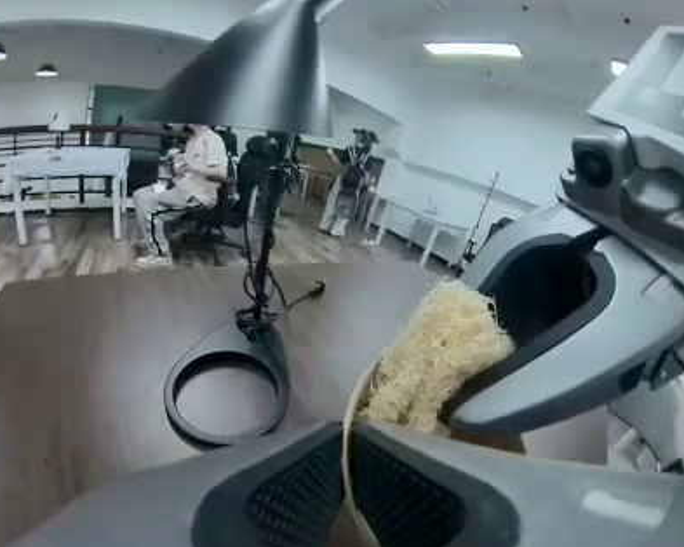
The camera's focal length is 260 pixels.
If I drew a straight line from the surface at column 442, row 243 to the surface at column 437, row 124, how long would it be, in feet? Tell me briefly.
Somewhere around 6.3 ft.

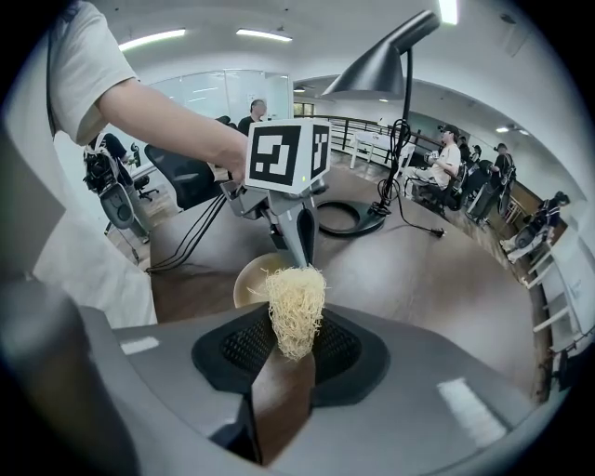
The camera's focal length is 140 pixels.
If I drew a straight line from the surface at column 264, row 138 to the surface at column 323, row 204, how long would it be, in feet? Tell me briefly.
Somewhere around 1.0 ft.

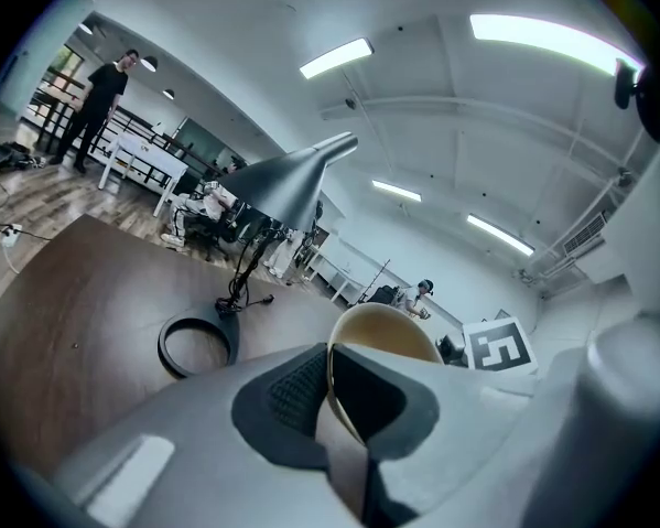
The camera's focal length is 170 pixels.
If I drew a straight line from the surface at column 247, row 236 to the surface at column 374, row 259, how long would it be, in feet? Tell me briefly.
Somewhere around 10.1 ft.

